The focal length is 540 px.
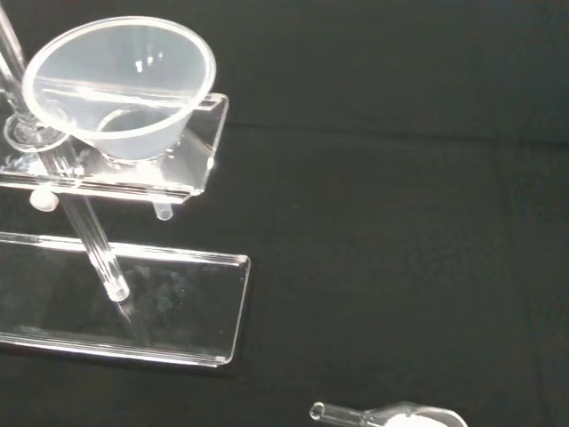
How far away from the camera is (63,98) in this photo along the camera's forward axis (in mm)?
276

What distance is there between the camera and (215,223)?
0.490 m

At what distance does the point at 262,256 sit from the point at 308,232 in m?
0.048

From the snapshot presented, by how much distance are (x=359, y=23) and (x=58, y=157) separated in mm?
503

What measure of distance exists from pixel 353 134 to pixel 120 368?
0.318 m

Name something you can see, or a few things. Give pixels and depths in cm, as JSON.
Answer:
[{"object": "funnel", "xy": [119, 84], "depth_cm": 29.8}, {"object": "base plate", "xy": [178, 302], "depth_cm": 43.7}]

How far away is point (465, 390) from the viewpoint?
0.394 meters

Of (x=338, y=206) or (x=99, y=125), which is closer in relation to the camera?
(x=99, y=125)

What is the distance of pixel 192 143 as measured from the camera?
287 millimetres

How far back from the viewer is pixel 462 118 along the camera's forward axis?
57.9 centimetres

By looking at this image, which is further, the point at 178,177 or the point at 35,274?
the point at 35,274

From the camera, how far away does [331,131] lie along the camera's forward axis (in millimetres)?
568

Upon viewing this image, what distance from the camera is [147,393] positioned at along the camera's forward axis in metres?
0.393

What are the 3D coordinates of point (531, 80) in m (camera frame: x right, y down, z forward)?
(0.276, -0.152, 0.621)

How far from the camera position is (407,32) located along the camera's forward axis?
26.80 inches

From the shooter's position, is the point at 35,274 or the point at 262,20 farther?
the point at 262,20

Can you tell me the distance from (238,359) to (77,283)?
151mm

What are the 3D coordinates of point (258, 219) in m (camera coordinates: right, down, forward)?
(-0.026, 0.004, 0.494)
